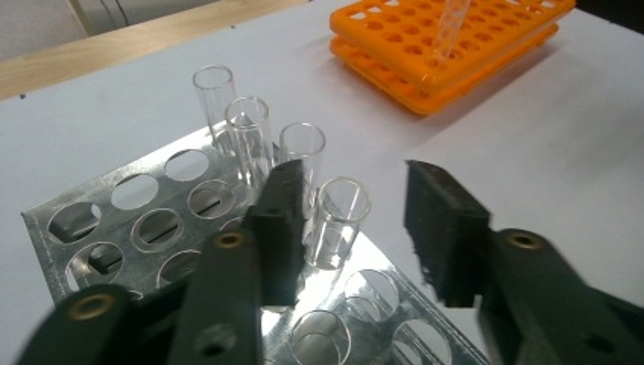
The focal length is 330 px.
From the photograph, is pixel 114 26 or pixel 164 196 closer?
pixel 164 196

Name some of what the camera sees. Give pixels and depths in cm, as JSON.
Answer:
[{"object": "shiny perforated metal rack", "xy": [114, 228], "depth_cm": 12.5}]

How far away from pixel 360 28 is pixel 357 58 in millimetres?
26

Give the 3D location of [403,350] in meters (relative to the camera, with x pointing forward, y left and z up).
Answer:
(0.106, -0.026, -0.054)

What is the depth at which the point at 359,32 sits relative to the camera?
0.27 meters

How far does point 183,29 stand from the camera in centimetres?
38.5

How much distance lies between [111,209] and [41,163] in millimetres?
154

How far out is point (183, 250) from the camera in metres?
0.12

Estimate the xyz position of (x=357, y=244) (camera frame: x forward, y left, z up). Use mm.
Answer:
(128, -14, -24)

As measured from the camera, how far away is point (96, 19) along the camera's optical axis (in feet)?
4.13

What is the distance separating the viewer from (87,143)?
0.24 metres

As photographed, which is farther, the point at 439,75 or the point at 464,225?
the point at 439,75

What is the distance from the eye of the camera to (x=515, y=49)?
1.035 feet

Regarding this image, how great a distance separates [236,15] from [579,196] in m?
0.41

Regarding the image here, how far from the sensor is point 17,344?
0.16 m

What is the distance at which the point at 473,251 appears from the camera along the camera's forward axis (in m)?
0.08

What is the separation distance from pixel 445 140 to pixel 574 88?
16.9 centimetres

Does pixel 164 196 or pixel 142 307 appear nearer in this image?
pixel 142 307
